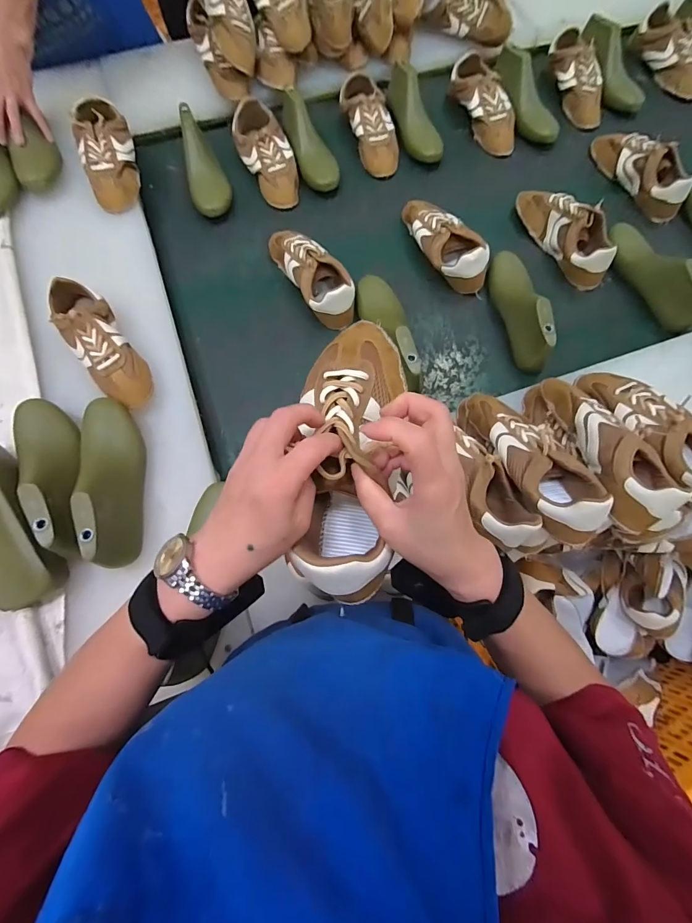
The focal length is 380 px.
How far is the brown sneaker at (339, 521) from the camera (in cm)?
31.2
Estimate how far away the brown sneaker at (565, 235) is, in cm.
74.8
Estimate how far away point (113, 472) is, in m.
0.50
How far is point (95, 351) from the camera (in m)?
0.57
